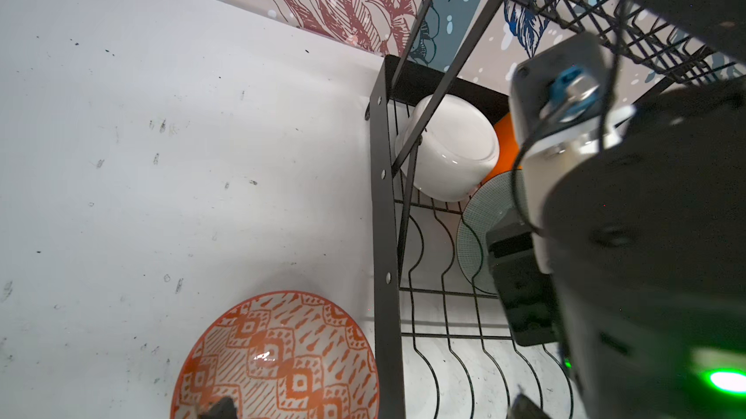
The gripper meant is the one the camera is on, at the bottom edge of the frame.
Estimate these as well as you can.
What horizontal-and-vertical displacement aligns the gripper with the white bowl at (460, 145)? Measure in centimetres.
Right: 9.2 centimetres, up: 3.4 centimetres.
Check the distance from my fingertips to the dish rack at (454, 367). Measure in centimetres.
20.5 centimetres.
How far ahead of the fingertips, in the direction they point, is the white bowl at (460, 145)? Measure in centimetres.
24.3 centimetres.
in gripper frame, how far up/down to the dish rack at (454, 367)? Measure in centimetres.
Down: 13.5 centimetres.
